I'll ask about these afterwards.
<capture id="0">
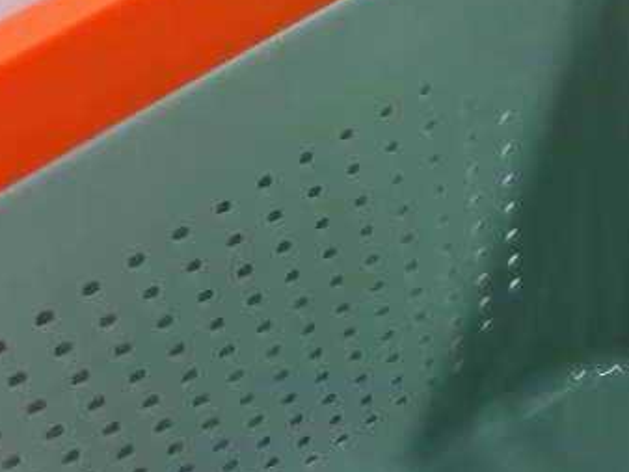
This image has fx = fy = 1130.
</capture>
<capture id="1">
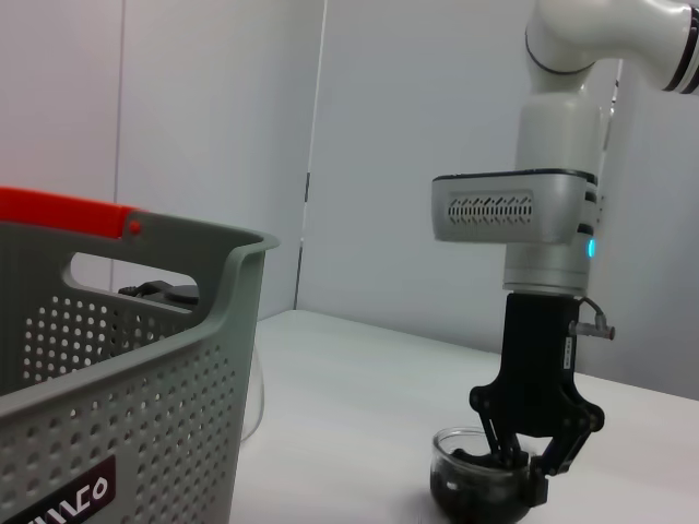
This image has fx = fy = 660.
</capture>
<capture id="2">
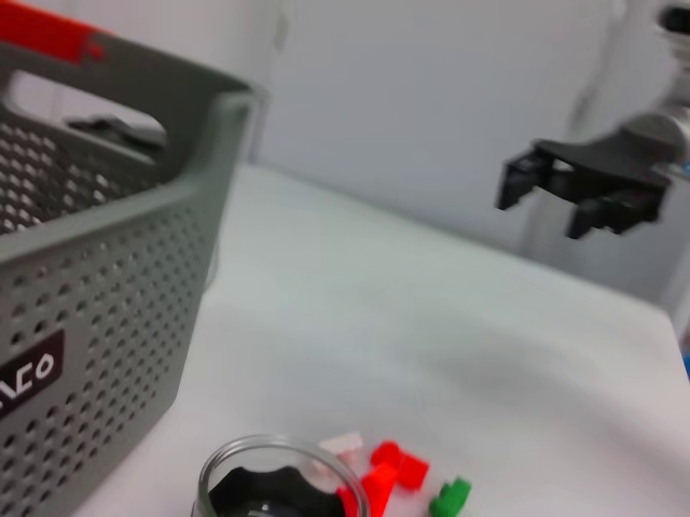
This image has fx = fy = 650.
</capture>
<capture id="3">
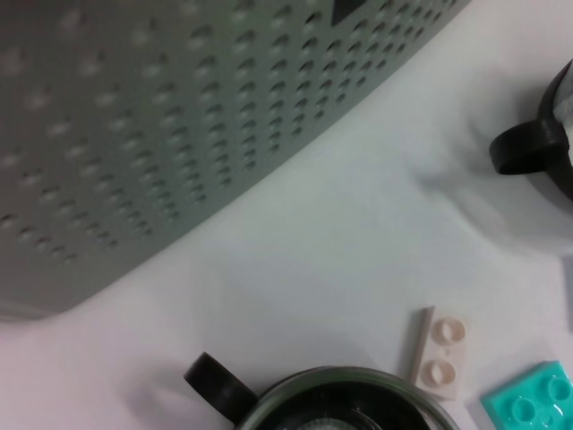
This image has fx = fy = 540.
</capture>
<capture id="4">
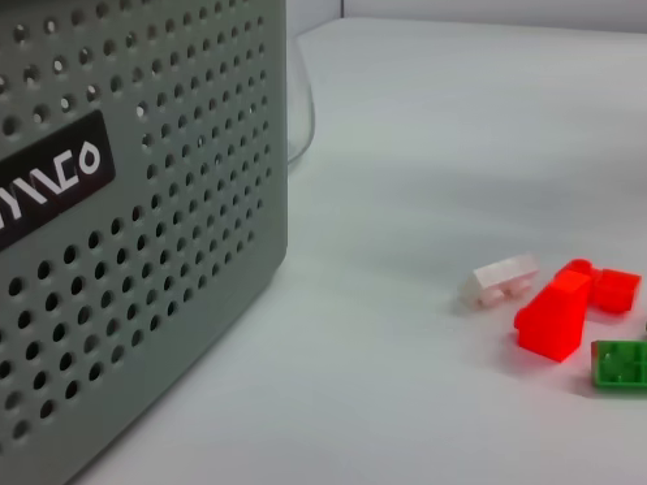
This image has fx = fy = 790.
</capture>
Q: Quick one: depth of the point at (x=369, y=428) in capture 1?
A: 62.0 cm
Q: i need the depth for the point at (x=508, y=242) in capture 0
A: 29.4 cm
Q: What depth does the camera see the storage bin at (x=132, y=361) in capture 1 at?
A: 27.2 cm
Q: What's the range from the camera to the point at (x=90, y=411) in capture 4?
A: 24.5 cm
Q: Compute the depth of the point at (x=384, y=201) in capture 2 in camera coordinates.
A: 91.5 cm
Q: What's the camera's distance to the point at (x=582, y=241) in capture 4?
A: 40.5 cm
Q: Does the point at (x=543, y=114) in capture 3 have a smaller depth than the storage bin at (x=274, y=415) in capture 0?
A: Yes
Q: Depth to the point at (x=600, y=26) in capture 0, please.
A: 25.4 cm
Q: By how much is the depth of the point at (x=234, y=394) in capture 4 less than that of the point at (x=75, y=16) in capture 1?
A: 25.7 cm
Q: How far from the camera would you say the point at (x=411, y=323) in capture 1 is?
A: 96.2 cm
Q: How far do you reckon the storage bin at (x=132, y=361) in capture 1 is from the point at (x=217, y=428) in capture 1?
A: 11.1 cm
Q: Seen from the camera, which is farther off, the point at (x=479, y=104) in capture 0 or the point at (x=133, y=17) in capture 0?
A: The point at (x=479, y=104) in capture 0
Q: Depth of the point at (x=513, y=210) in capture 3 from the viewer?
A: 23.3 cm
